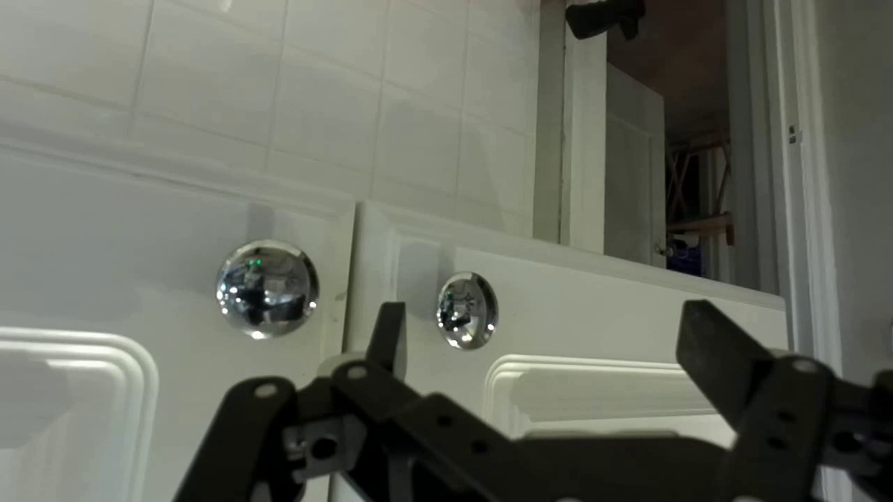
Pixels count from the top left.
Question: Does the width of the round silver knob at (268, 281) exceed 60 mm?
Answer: no

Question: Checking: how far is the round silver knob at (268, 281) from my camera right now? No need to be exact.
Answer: 159 mm

